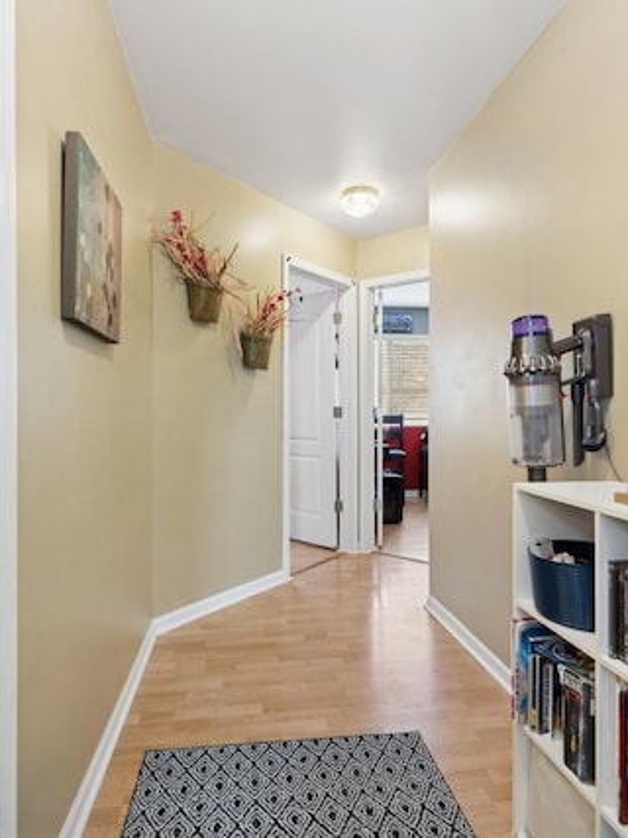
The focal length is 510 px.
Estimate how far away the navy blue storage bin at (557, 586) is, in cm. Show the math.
Edge pixels: (566, 539), (566, 627)
True size ≈ 21.3 cm
Size in the image = 627 − 539 = 88 px
Distance from the camera = focal length × true size ÷ size in the image = 510 × 21.3 ÷ 88 = 123.4 cm
